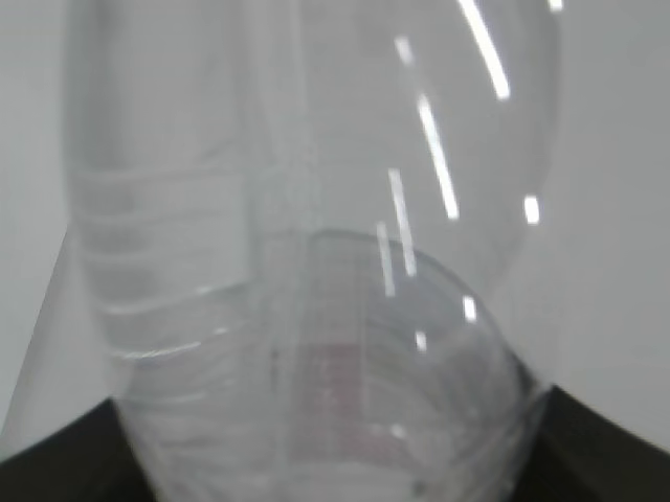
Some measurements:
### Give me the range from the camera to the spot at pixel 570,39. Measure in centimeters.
35.0 centimeters

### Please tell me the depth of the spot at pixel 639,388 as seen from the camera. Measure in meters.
0.313 meters

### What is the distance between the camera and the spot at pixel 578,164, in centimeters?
34.5 centimeters

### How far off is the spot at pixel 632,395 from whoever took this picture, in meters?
0.315 meters

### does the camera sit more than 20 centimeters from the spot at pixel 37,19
yes

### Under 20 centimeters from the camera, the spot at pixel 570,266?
no

